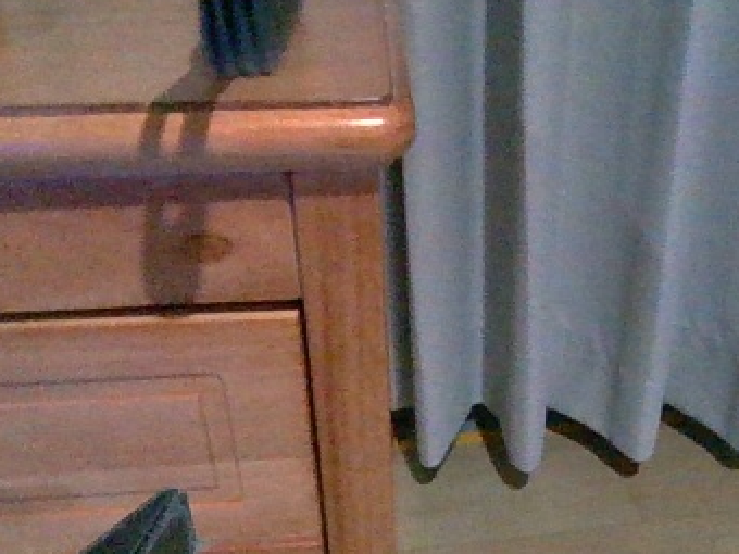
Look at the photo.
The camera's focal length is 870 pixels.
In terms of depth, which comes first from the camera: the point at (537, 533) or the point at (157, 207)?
the point at (157, 207)
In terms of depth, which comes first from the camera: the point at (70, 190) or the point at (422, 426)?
the point at (70, 190)
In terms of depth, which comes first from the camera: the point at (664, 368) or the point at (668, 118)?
the point at (668, 118)
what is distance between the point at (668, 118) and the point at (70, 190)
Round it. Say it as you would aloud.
fifty-one centimetres
